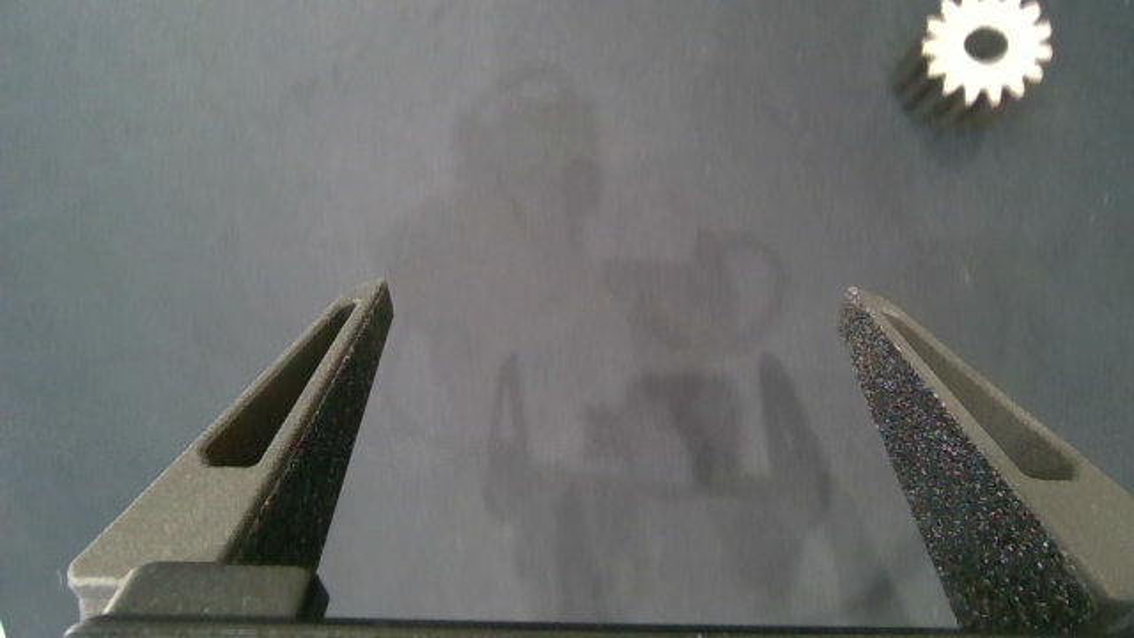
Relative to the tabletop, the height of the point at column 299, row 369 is 6in.
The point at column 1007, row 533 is 6in above the tabletop.
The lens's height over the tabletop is 9in.
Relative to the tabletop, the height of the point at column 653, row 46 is 0in.
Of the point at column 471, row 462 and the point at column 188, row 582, the point at column 188, row 582 is higher.
